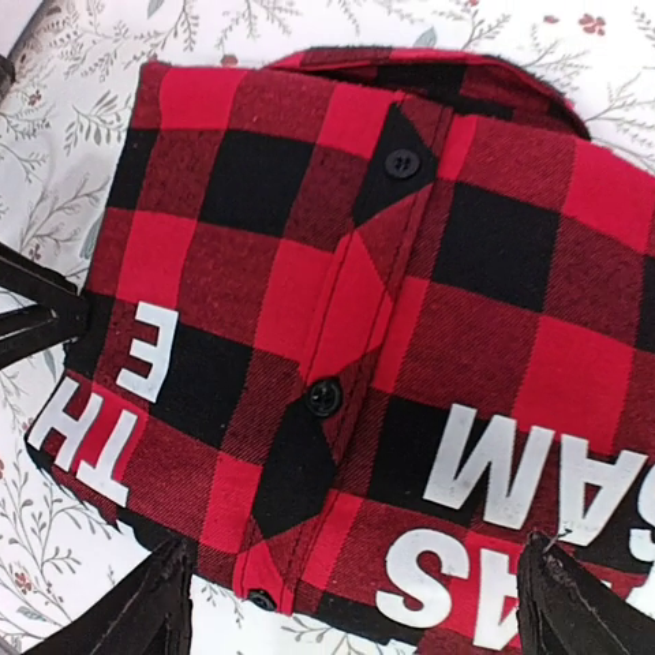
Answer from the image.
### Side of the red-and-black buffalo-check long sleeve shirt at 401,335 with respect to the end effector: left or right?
Right.

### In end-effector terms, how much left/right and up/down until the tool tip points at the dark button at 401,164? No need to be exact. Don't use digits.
Right: two centimetres and up: seven centimetres.

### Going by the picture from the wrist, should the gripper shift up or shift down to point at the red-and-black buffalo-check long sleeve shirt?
Up.

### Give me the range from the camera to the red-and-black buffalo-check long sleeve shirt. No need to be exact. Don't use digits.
Fifteen centimetres.

